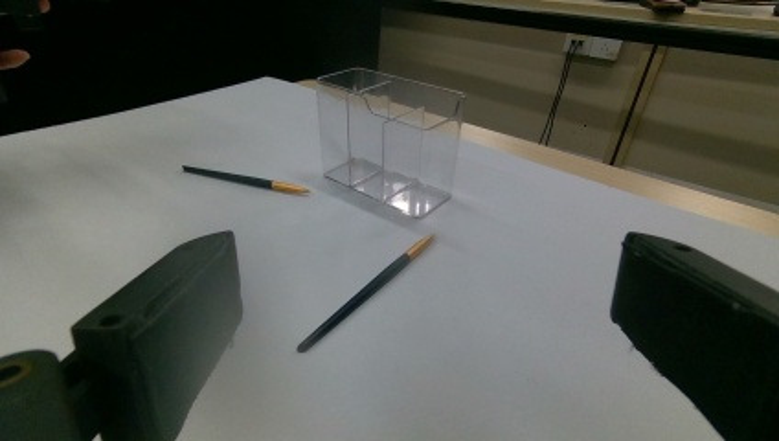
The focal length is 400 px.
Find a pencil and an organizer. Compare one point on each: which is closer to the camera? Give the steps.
Pencil: pixel (395, 267), depth: about 29.5 cm
Organizer: pixel (379, 151), depth: about 34.5 cm
Compare the depths: 29.5 < 34.5
Closer to the camera: pencil
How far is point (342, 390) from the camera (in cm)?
21.7
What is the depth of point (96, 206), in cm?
35.8
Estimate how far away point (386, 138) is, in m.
0.33
